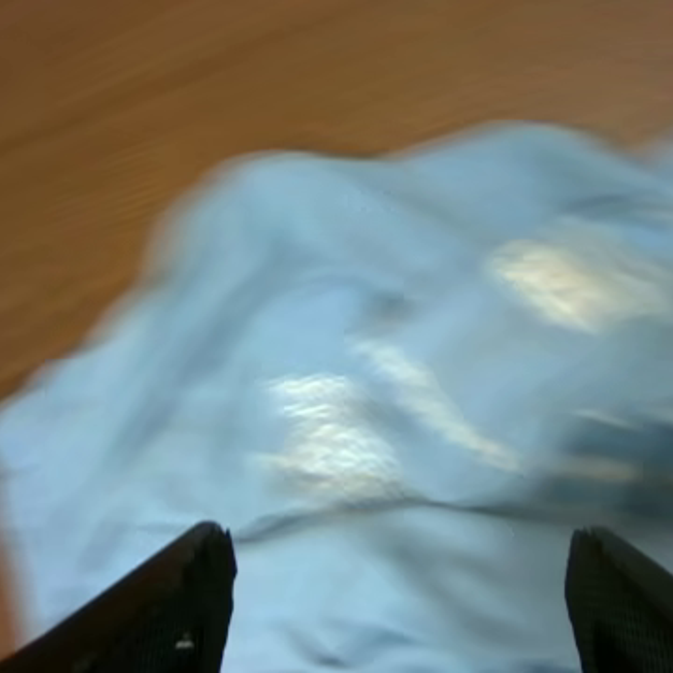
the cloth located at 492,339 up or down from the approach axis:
down
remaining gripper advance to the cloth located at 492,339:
14.8 cm
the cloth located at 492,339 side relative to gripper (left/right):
right
